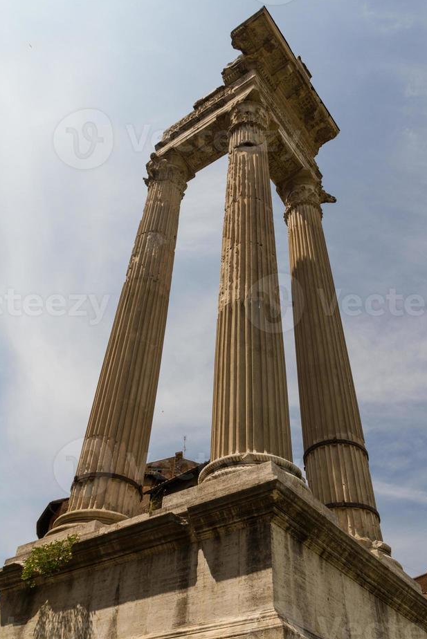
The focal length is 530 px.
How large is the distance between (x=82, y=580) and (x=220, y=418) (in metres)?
4.15

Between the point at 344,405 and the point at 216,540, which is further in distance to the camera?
the point at 344,405

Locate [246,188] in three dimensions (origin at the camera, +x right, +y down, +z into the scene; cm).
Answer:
(97, -393, 1569)

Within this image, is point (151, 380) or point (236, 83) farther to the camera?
point (236, 83)

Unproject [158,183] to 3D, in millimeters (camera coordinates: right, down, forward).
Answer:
(-2193, -5388, 20748)

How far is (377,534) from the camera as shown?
42.6ft

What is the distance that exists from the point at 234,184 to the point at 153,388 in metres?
6.68

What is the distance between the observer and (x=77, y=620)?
32.2ft

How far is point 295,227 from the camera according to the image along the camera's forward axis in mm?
20429

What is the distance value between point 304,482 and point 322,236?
12.5 m

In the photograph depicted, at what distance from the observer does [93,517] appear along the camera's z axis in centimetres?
1208

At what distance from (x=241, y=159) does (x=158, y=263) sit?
448 centimetres

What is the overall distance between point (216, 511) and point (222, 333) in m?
4.78

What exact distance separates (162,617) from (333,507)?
6044 mm

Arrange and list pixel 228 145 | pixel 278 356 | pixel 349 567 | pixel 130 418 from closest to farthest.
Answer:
pixel 349 567, pixel 278 356, pixel 130 418, pixel 228 145

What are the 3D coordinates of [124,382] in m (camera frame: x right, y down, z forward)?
(-2.55, 1.80, 15.16)

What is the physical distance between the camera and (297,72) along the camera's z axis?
20793mm

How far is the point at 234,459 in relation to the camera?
1015 centimetres

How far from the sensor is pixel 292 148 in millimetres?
21109

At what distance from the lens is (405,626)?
11450mm

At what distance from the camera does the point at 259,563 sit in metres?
7.83

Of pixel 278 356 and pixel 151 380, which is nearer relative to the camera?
pixel 278 356

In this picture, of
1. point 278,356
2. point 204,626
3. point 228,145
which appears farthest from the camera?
point 228,145
